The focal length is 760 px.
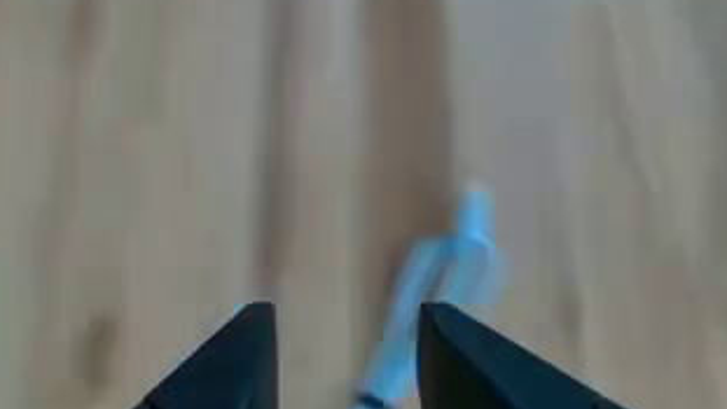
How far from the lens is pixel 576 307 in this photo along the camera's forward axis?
0.308 meters

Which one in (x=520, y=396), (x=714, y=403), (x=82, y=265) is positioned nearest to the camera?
(x=520, y=396)

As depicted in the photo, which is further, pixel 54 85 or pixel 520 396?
pixel 54 85

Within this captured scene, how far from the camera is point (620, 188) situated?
324 mm

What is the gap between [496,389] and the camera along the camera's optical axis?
3.06 inches

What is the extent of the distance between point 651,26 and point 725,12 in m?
0.033

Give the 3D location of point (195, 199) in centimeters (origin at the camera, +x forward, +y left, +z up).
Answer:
(33.5, 7.6, 0.2)

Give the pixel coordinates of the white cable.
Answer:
(403,342)

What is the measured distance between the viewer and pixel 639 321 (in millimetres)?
304

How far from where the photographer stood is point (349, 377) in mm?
303

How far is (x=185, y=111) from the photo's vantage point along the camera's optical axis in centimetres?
35.2

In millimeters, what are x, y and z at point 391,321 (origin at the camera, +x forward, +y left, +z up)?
(309, -10, -47)

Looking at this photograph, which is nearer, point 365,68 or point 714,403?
point 714,403

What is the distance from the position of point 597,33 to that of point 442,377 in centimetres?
29.4

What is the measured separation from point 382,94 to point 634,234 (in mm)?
122

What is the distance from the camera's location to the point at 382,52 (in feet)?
1.169

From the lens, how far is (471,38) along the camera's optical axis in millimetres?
356

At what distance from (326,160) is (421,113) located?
0.048 m
